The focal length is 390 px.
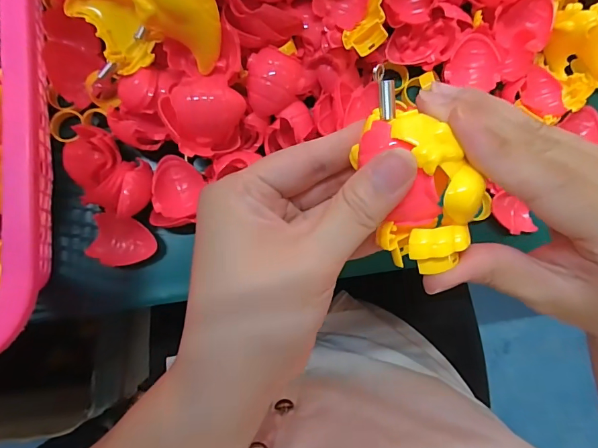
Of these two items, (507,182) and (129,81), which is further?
(129,81)

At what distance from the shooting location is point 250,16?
0.25m

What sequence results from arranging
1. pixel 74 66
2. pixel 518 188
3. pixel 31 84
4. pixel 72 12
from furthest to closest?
pixel 74 66, pixel 72 12, pixel 31 84, pixel 518 188

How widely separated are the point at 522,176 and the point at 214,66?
204 millimetres

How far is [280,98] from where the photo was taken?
269 millimetres

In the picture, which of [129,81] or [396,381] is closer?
[129,81]

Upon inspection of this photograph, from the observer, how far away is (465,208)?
0.478ft

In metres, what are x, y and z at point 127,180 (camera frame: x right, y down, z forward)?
(-0.113, -0.029, 0.263)

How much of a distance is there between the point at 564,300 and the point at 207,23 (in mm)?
241

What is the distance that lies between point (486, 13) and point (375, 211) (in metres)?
0.24

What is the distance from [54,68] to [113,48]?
0.05 m

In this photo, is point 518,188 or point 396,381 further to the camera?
point 396,381

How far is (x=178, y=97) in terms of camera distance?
24.2cm

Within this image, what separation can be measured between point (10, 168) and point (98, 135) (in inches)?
2.75

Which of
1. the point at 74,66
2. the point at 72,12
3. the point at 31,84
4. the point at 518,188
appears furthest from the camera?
the point at 74,66

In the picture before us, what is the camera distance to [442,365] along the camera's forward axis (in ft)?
1.39

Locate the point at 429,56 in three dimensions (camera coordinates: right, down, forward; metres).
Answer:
(0.102, -0.132, 0.300)

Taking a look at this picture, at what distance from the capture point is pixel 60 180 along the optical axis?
0.952ft

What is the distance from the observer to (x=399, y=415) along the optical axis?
0.790 feet

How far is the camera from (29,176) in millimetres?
211

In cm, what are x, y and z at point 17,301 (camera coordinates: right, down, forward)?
(-14.3, 3.9, 20.5)

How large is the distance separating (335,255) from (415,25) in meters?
0.23

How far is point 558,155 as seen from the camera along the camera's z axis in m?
0.14
